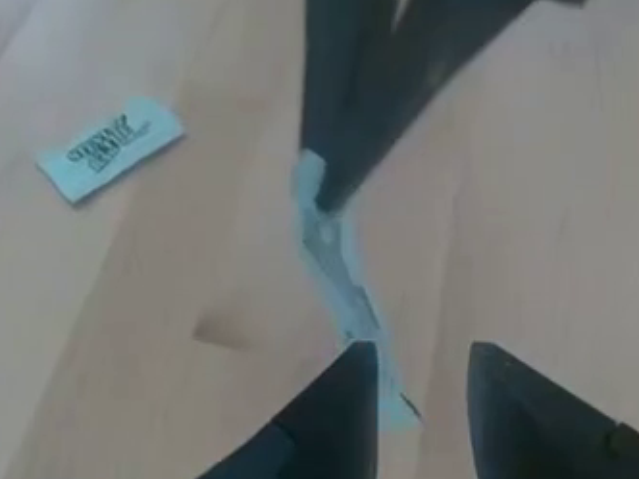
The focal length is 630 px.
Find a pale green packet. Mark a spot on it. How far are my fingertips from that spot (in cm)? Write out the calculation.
Where the fingertips would meet: pixel (418, 390), depth ≈ 10.9 cm
Pale green packet: pixel (135, 133), depth ≈ 28.4 cm
Ahead = object depth − fingertip depth = 28.4 − 10.9 = 17.5 cm
Right of the fingertips ≈ -11.2 cm
Down from the fingertips ≈ -8.7 cm
Distance = √(ahead² + right² + down²) = √(17.5² + (-11.2)² + (-8.7)²) = 22.5 cm
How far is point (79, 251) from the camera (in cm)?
25.7
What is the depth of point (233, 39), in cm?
32.2
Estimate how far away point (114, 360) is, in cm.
23.6
